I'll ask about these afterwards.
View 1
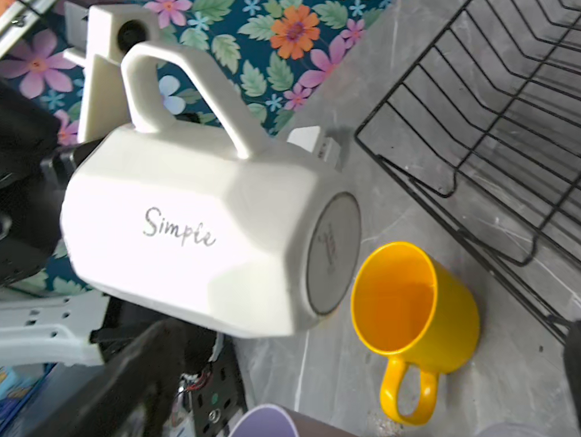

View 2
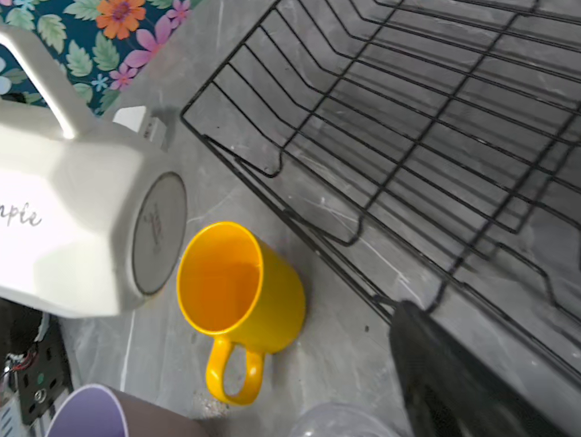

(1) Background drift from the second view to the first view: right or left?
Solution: right
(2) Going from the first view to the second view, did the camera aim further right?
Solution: yes
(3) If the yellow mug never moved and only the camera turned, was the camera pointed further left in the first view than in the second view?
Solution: yes
